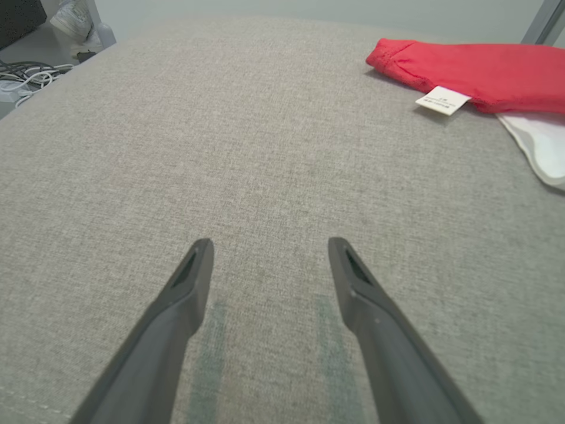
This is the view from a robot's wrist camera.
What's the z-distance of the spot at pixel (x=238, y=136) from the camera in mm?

191 mm

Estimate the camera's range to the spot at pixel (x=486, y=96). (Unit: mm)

196 mm

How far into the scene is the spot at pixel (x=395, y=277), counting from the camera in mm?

133 mm

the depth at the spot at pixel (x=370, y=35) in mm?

323 mm

